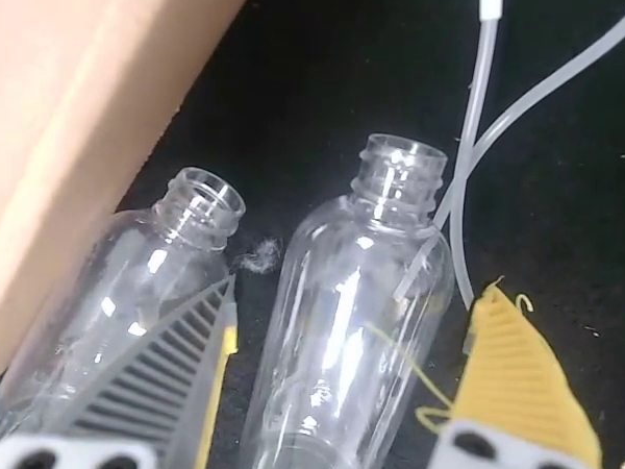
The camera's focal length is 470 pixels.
Give me the range from the camera to the spot at (x=583, y=199). Give it in mm. Answer: 134
Looking at this photo, what's the depth of the spot at (x=538, y=52) in mm? Answer: 123
Find the distance between the spot at (x=241, y=128) and the camera. Give it in mm. Answer: 139
Find the real distance, not the image one, between the spot at (x=466, y=323) and the spot at (x=330, y=65). Give it in mm. Answer: 89
Is distance camera to the spot at (x=544, y=162) smaller than 97 millimetres? (Y/N) Answer: N
Does the camera see the spot at (x=508, y=71) at a greater distance than the spot at (x=466, y=323)? (Y/N) Answer: N
Range to the spot at (x=330, y=65) in mm? Answer: 130
